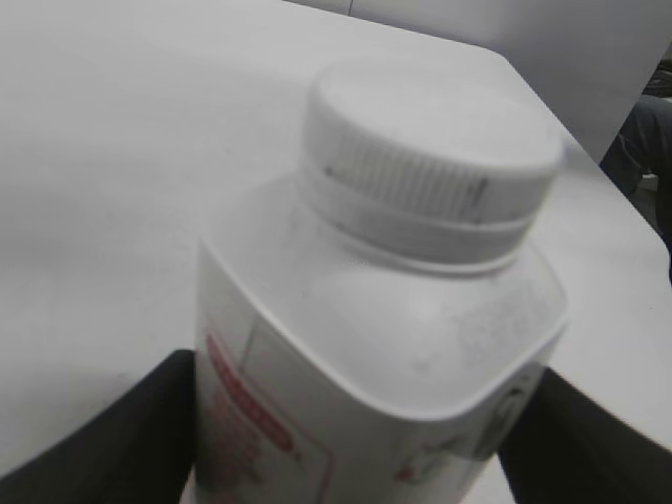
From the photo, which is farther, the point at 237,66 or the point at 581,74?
the point at 581,74

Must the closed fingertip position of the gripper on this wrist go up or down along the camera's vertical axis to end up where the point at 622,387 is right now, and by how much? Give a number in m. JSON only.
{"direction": "down", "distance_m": 0.028}

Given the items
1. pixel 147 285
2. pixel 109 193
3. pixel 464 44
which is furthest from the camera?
pixel 464 44

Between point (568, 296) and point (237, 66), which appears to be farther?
point (237, 66)

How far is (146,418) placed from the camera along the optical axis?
0.090 meters

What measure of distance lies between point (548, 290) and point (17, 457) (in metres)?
0.217

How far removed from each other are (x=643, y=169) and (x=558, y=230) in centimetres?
90.5

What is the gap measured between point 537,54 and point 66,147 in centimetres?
58.3

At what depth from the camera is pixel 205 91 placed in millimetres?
355

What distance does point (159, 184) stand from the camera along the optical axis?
0.256 metres

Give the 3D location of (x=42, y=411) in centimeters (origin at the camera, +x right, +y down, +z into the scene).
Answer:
(-8.5, 5.1, 15.1)

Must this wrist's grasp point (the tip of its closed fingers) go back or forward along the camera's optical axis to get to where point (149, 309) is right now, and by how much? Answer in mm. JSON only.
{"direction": "forward", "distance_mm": 71}

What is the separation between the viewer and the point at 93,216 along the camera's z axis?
22.5 centimetres

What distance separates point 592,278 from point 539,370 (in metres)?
0.197

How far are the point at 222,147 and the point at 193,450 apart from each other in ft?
0.698

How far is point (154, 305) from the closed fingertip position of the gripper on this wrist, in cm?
10.2

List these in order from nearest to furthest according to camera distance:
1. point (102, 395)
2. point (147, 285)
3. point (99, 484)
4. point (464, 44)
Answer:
1. point (99, 484)
2. point (102, 395)
3. point (147, 285)
4. point (464, 44)

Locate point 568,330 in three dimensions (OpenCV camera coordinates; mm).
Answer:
(106, 43, 237)

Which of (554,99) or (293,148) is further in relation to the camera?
(554,99)

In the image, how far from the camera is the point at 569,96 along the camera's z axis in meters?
0.686

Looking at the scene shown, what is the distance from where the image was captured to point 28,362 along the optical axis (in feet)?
0.533

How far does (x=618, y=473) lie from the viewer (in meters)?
0.072

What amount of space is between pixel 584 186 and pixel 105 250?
0.317 metres

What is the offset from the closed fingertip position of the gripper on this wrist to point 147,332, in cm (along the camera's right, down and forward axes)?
(-6.9, -0.1, 6.2)

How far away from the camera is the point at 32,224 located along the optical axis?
21.3 centimetres

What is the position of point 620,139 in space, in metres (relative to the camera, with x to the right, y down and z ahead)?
(0.570, -0.192, 1.047)

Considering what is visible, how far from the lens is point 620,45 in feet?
2.120
